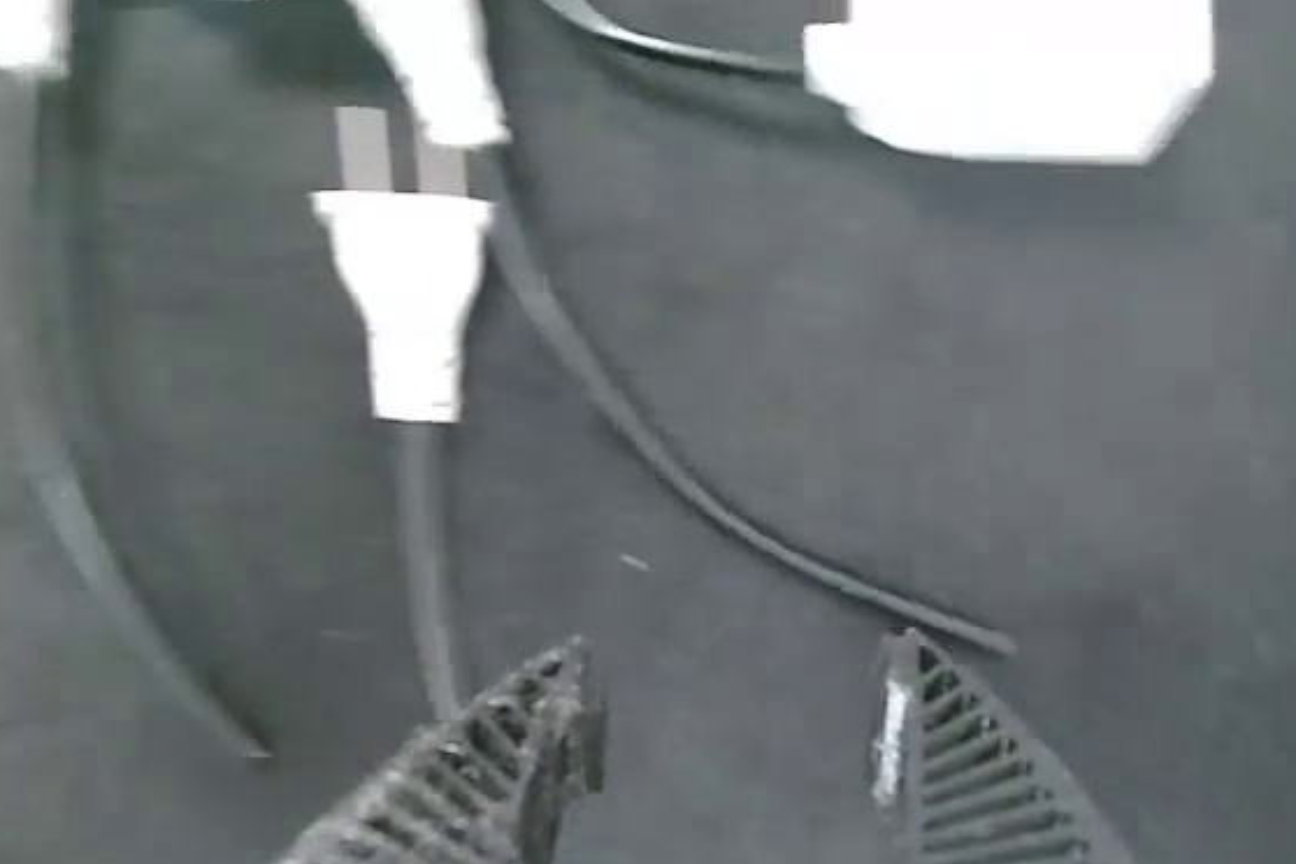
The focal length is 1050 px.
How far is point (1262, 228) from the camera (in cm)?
18.7
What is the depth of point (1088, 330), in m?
0.19
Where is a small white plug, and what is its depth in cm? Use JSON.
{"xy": [405, 249], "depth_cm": 18.0}
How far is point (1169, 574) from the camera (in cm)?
18.5
